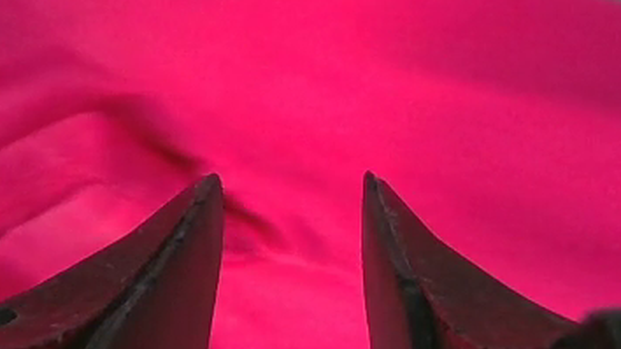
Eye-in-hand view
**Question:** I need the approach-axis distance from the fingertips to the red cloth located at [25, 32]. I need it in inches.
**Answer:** Approx. 3.0 inches.

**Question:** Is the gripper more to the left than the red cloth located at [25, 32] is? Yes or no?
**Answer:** No.

